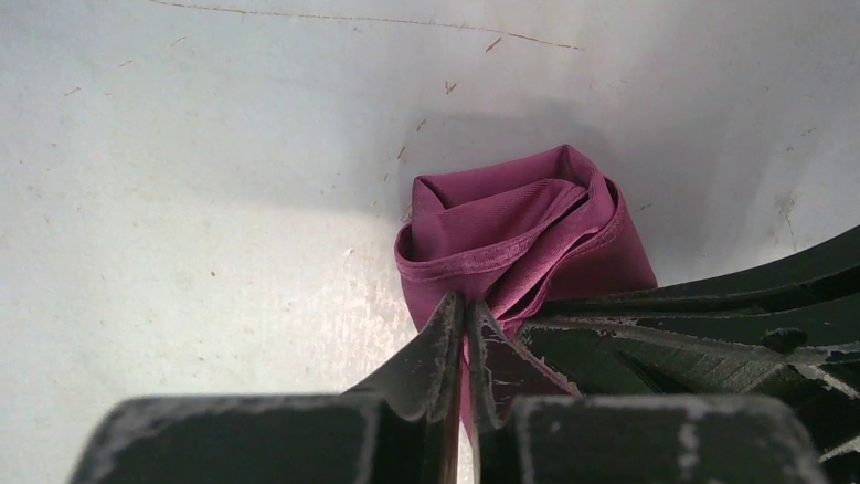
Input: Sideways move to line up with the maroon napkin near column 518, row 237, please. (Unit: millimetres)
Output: 16 millimetres right to line up with the maroon napkin near column 518, row 237.
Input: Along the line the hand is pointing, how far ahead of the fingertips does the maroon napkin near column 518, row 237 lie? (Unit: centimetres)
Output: 1.5 centimetres forward.
